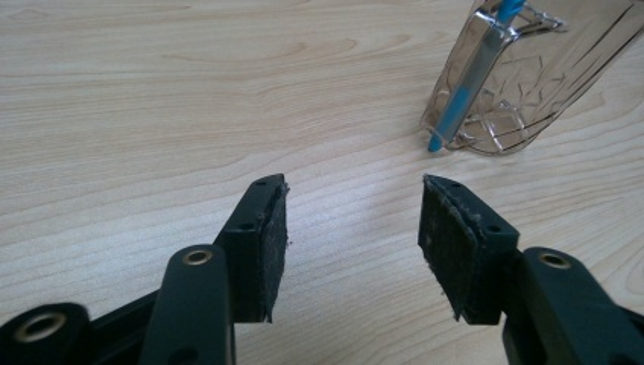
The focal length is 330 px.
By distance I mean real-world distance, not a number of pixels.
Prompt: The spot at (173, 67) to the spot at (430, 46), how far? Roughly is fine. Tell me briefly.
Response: Close to 0.20 m.

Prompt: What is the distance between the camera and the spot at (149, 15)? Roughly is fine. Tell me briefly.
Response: Somewhere near 0.24 m.

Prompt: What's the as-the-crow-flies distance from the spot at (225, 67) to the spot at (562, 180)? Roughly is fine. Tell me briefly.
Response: I'd say 0.23 m.

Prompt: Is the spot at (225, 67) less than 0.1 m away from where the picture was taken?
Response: No.

